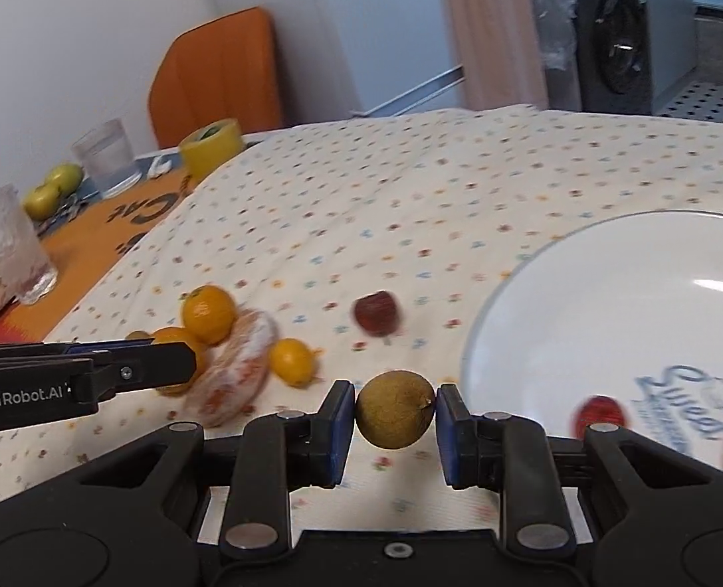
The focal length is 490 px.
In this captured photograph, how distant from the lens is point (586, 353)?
8.65 inches

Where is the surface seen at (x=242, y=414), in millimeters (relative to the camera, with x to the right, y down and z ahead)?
(-68, 69, 271)

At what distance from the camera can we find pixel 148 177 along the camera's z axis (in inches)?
26.44

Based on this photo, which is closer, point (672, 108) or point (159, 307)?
point (159, 307)

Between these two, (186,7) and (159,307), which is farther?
(186,7)

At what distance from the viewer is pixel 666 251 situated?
225mm

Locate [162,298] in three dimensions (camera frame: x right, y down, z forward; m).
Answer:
(-0.164, 0.005, 0.385)

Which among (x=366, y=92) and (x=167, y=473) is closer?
(x=167, y=473)

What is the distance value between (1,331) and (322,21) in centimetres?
83.6

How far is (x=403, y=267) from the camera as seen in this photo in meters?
0.327

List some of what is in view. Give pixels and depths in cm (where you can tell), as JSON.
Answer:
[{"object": "red fruit", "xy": [600, 412]}, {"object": "white plate", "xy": [683, 262], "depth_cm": 22.1}, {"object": "brown round fruit", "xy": [395, 400], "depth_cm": 13.0}]

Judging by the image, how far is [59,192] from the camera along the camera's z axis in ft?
2.426

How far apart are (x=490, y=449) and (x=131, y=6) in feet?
4.743

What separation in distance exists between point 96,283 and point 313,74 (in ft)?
2.557

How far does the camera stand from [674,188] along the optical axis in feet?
0.998

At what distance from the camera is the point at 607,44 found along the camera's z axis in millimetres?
1427

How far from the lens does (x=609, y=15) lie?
4.538 feet

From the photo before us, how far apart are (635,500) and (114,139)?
75.6 cm
